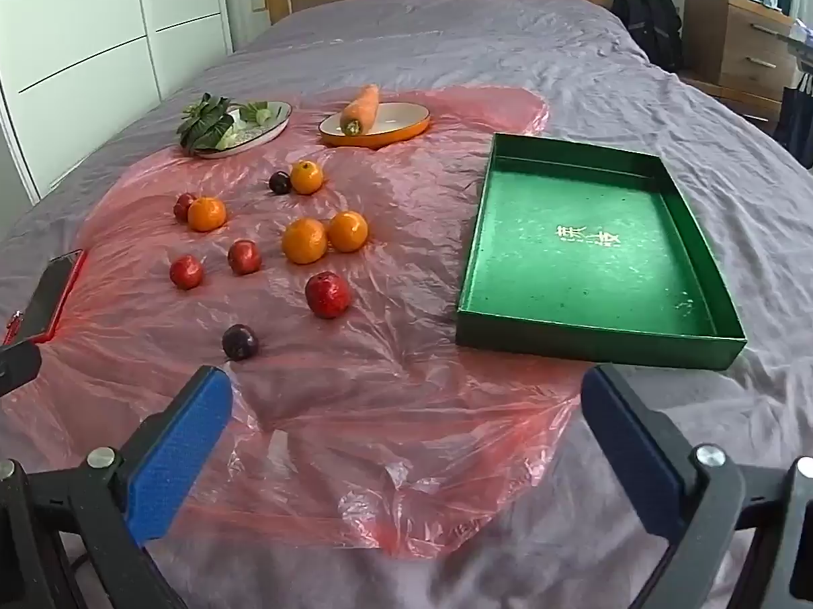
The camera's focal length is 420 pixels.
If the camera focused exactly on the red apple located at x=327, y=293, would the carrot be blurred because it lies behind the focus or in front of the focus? Behind the focus.
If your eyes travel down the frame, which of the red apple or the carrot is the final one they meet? The red apple.
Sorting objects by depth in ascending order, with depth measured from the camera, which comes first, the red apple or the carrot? The red apple.
